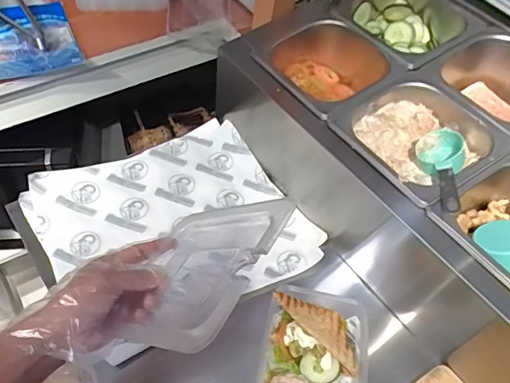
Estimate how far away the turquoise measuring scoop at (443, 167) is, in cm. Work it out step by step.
Edges: (419, 140), (459, 209)
True size ≈ 9.8 cm
Size in the image = √((459 − 419)² + (209 − 140)²) = 80 px
Focal length ≈ 450 px
Depth = focal length × true size ÷ size in the image = 450 × 9.8 ÷ 80 = 55.1 cm
